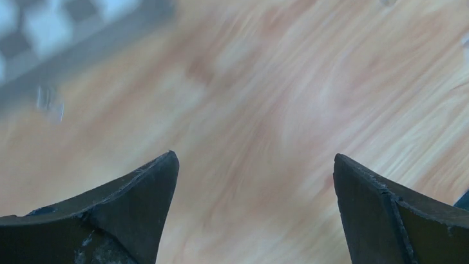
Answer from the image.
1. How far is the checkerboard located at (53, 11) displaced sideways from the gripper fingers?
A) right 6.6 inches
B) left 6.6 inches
B) left 6.6 inches
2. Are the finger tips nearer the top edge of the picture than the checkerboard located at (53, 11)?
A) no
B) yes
A) no
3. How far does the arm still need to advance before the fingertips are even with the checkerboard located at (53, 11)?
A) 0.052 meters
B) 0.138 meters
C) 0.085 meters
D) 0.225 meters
B) 0.138 meters
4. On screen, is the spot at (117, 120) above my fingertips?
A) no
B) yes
B) yes
